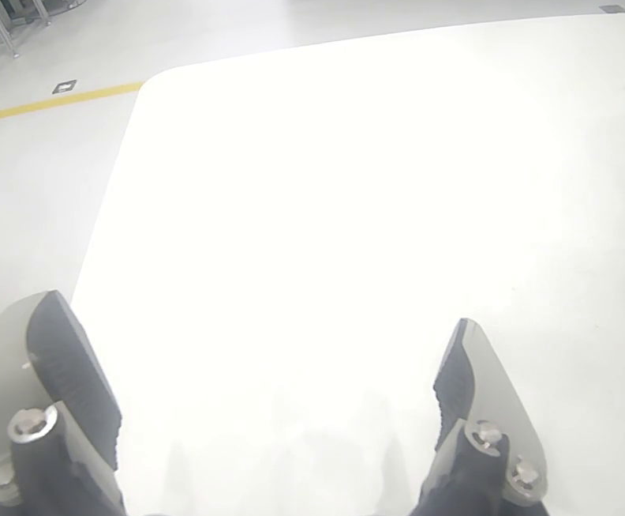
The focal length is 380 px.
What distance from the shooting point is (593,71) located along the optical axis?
43.1cm

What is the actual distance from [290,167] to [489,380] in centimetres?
28.7

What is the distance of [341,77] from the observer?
453 mm

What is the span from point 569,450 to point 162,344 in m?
0.239

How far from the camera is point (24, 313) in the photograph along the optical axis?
8.2 cm

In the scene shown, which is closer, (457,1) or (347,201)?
(347,201)

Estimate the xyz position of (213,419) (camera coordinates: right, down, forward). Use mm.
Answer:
(-57, 93, 204)

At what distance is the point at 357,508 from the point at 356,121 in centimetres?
33.8

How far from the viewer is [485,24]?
0.513 meters

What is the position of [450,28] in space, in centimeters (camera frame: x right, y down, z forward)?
(17.1, -28.4, 51.3)

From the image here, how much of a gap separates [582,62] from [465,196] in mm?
268

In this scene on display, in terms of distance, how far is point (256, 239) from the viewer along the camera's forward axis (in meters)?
0.297

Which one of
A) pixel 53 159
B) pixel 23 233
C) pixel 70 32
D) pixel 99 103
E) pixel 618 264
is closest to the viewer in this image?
pixel 618 264

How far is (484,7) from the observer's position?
232.1 cm

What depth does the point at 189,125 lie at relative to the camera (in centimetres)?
41.5

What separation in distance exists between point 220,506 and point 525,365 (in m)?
0.186

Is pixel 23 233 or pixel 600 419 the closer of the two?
pixel 600 419

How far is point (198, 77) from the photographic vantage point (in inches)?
19.12

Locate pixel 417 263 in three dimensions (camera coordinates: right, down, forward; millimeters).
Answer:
(73, 4, 274)

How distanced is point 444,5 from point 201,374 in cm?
274.5

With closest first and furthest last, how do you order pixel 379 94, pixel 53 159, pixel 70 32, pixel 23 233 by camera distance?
1. pixel 379 94
2. pixel 23 233
3. pixel 53 159
4. pixel 70 32

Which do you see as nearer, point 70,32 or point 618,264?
point 618,264

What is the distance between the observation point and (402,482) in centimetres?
18.1
